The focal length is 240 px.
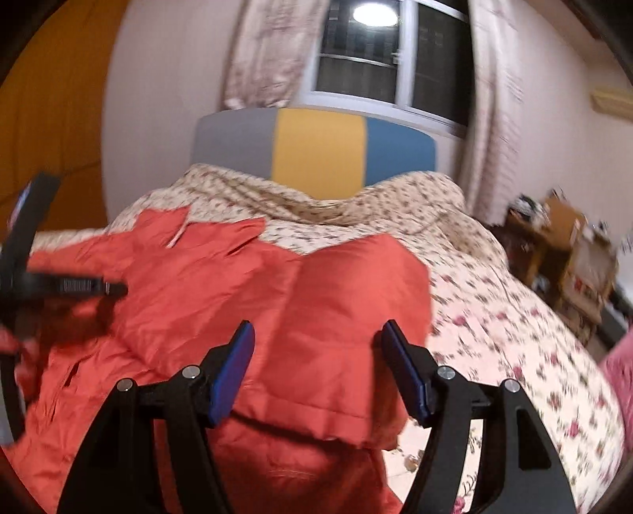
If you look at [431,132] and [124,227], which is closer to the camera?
[124,227]

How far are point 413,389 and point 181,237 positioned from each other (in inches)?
12.53

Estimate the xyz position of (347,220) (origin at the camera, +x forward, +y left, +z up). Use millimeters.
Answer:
(920, -119, 172)

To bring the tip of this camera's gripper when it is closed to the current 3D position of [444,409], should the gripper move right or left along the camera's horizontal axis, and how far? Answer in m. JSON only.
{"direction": "right", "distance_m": 0.035}

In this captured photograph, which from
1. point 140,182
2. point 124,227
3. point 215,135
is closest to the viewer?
point 124,227

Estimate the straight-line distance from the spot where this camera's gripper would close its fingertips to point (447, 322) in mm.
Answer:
214

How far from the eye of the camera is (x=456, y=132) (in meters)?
1.17

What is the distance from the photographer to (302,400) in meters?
0.09

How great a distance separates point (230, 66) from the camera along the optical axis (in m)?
0.83

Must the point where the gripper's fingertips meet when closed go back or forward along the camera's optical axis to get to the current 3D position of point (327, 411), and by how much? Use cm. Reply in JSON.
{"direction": "back", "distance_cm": 4.1}

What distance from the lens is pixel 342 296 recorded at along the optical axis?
131 millimetres

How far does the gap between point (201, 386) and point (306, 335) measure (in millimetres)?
61

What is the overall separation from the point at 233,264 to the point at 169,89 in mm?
1456

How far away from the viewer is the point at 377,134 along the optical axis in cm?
93.3

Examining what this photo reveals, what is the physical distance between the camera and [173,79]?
920mm

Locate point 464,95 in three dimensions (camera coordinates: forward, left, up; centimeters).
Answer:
(106.6, -95.8, 110.2)

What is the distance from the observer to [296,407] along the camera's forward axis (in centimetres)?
9.1

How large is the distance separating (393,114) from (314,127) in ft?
1.97

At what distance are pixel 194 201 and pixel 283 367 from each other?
905 mm

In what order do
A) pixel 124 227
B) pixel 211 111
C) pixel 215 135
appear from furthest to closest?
pixel 211 111
pixel 215 135
pixel 124 227

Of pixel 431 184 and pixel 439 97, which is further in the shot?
pixel 439 97

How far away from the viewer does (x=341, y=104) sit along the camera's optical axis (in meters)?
1.14

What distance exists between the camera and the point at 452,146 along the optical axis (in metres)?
1.17

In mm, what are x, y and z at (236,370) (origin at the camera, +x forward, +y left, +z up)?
(86, 31, -41)

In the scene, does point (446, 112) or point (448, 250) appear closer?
point (448, 250)

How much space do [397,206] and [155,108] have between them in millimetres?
1476

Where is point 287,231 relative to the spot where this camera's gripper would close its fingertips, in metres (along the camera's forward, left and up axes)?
(0.470, 0.072, 0.120)
